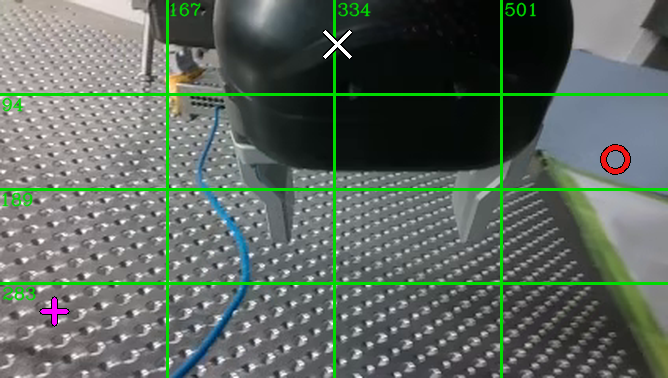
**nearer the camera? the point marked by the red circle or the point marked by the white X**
The point marked by the white X

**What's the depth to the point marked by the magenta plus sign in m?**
0.296 metres

